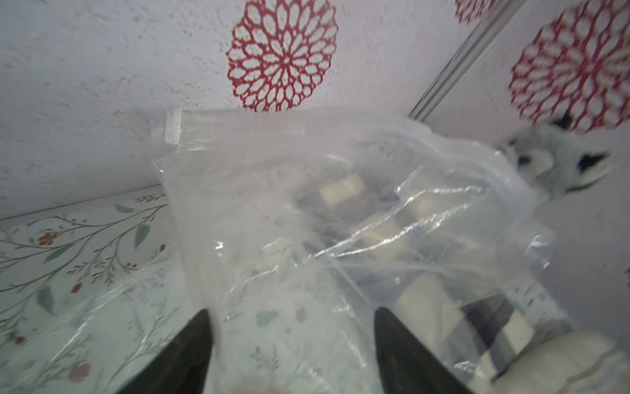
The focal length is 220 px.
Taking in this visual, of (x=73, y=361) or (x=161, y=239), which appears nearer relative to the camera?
(x=73, y=361)

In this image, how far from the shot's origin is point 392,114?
55.3 centimetres

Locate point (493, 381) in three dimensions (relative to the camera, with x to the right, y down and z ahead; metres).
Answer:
(0.264, 0.241, 0.304)

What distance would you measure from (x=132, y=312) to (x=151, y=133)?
200 millimetres

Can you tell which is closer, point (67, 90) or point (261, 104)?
point (67, 90)

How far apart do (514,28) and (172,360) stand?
68.9cm

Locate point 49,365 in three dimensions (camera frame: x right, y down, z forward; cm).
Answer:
(-23.6, 14.9, 20.4)

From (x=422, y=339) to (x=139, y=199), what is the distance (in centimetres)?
42.4

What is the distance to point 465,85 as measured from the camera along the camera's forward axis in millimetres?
531

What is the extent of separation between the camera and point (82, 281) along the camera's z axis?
0.799 feet

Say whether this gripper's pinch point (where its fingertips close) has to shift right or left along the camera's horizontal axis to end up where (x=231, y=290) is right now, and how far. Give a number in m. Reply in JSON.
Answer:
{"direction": "left", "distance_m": 0.091}

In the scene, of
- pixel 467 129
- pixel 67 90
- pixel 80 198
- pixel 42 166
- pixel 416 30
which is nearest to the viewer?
pixel 67 90

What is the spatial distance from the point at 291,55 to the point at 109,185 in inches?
11.92

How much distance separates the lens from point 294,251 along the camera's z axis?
32.6 cm

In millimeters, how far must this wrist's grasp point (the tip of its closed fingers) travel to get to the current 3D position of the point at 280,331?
205

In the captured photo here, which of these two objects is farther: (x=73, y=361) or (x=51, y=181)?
(x=51, y=181)

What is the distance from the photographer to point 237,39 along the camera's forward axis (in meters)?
0.254

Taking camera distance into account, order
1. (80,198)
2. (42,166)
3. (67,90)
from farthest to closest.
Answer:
(80,198), (42,166), (67,90)

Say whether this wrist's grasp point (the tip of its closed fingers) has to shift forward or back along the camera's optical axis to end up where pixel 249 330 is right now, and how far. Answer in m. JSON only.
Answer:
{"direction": "forward", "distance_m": 0.166}

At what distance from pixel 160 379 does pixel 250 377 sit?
0.223 meters

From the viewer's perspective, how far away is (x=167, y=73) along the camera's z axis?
24.3cm

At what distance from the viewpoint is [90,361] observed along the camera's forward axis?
21.3 cm

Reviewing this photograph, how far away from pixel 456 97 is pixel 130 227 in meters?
0.721

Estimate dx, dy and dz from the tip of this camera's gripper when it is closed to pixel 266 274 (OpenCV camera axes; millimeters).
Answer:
(-51, 51, 205)

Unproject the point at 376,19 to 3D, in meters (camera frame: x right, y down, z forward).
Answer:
(0.110, -0.247, 0.331)

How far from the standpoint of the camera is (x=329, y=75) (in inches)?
14.38

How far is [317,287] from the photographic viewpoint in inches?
12.15
